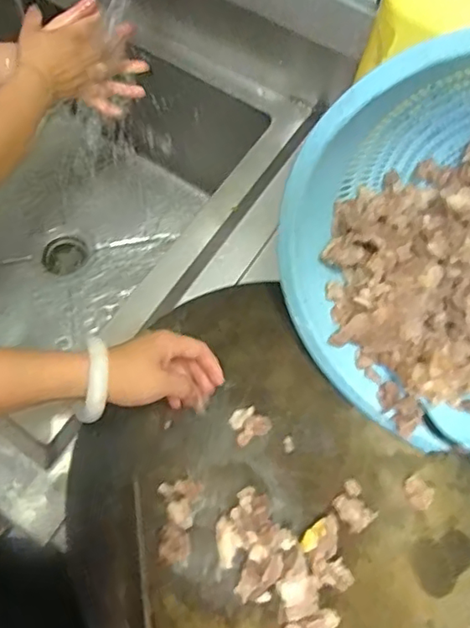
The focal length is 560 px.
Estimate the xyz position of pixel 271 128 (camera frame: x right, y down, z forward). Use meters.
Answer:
(0.050, -0.259, 0.767)

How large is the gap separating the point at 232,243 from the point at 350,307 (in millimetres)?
177

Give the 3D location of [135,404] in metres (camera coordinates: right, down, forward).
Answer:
(-0.084, 0.075, 0.484)

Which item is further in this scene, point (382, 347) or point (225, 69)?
point (225, 69)

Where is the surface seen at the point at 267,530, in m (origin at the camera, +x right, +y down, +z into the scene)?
(0.028, 0.186, 0.515)

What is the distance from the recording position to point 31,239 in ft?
3.308

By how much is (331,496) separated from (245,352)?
0.509 ft

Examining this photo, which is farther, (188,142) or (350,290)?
(188,142)

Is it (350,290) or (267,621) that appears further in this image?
(350,290)

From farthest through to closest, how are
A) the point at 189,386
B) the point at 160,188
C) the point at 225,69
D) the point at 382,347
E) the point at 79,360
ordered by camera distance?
the point at 160,188
the point at 225,69
the point at 382,347
the point at 189,386
the point at 79,360

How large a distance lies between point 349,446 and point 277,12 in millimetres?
546

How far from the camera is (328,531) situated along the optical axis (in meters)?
0.511

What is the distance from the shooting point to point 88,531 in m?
0.517

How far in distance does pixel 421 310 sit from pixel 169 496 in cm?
28.6

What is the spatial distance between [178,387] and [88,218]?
601 mm

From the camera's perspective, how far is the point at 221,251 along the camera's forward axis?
67.1 centimetres

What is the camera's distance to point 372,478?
546 mm

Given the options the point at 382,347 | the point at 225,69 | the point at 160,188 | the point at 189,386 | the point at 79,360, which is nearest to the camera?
the point at 79,360

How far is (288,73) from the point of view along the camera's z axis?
771 millimetres

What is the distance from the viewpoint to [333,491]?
538 millimetres

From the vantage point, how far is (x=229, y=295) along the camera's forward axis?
0.608 metres

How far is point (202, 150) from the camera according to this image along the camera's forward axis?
1.236m

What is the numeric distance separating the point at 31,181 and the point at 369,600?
83.5 centimetres
